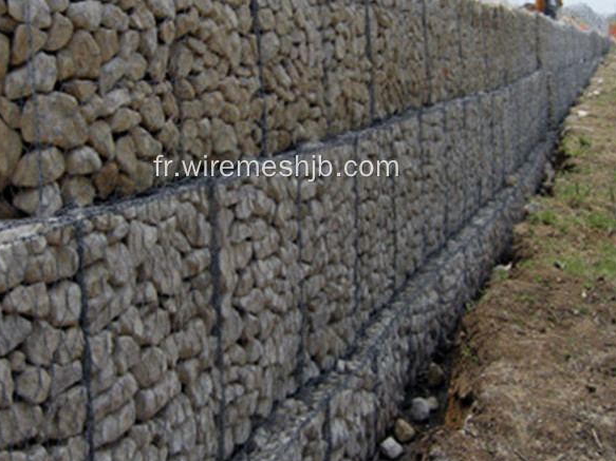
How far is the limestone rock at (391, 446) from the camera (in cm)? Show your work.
Edge pixels: (382, 440), (399, 457)
Real size ≈ 21.7 cm
Size in the image = √((399 - 382)² + (457 - 440)²) = 24 px
Focal length ≈ 800 px
Depth = focal length × real size / size in the image = 800 × 21.7 / 24 = 723.3 cm
